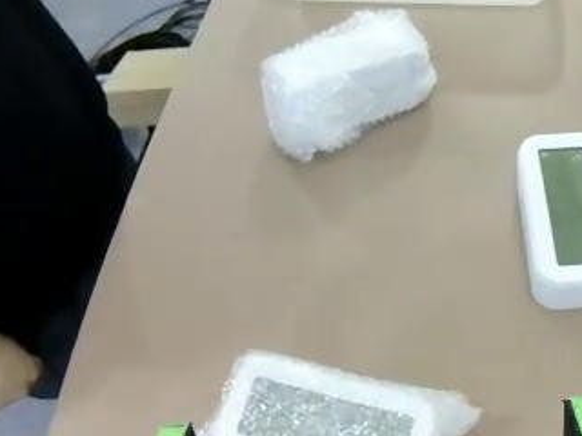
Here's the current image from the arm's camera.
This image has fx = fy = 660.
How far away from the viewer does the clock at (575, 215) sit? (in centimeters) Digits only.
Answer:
45.9
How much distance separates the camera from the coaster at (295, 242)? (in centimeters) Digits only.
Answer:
Not in the image
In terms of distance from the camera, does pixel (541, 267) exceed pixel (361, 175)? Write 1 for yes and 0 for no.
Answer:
0
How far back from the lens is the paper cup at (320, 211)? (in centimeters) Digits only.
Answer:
Not found
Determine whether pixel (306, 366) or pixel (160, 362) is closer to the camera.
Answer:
pixel (306, 366)
